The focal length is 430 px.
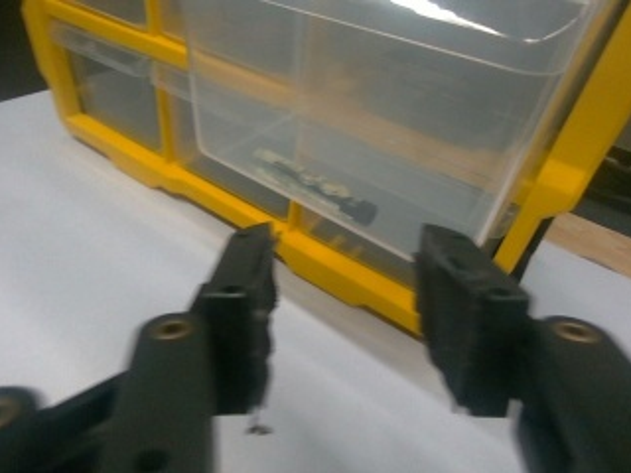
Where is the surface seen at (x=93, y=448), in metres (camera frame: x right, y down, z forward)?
(-0.032, 0.031, 0.061)

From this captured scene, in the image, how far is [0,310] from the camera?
0.789 ft

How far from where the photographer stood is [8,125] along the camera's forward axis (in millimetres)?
395

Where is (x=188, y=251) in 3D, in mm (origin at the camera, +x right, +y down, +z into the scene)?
(-89, 10, 296)

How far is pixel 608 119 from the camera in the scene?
153mm

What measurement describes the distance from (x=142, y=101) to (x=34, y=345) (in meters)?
0.183

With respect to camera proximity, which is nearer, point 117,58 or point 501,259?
point 501,259

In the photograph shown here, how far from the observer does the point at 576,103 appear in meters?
0.156

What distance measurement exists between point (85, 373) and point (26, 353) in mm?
36

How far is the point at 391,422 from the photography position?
0.219m

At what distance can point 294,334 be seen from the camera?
25.4 cm

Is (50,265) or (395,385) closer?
(395,385)

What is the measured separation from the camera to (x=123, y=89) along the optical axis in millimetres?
322

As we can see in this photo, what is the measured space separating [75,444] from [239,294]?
3.3 centimetres

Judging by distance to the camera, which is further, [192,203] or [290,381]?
[192,203]

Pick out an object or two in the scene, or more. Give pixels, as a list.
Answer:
- clear drawer (379, 127)

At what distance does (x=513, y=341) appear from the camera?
0.076 metres

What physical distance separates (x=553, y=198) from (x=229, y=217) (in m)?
0.208
